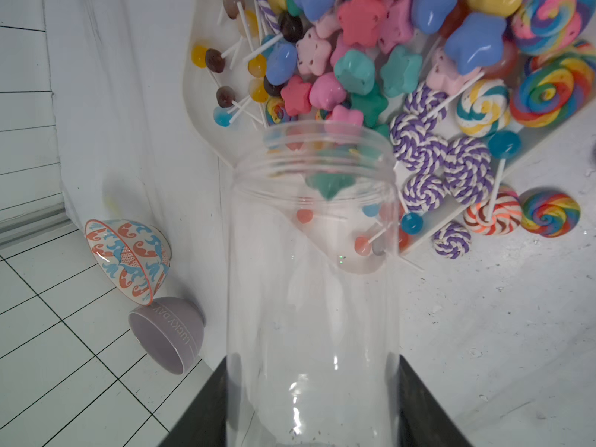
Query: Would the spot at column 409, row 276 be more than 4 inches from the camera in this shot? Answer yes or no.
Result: Yes
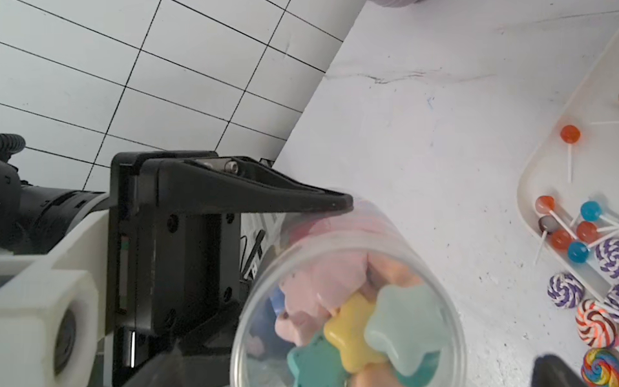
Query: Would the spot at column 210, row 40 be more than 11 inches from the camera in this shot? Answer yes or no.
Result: Yes
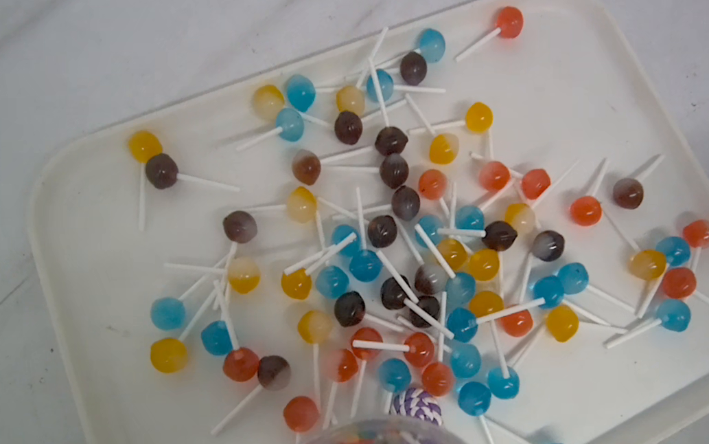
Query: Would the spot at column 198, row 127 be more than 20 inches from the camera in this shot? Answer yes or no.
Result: No
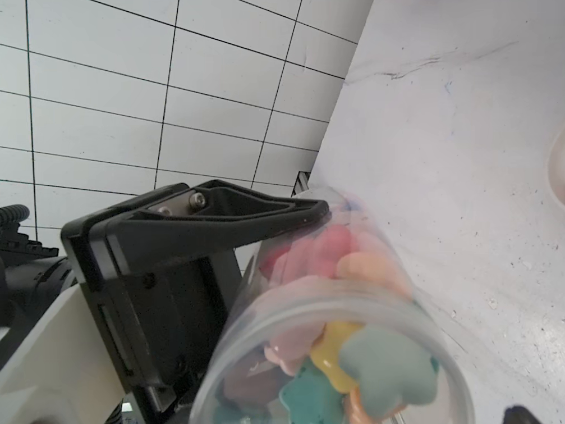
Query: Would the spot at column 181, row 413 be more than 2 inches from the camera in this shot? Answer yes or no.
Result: Yes
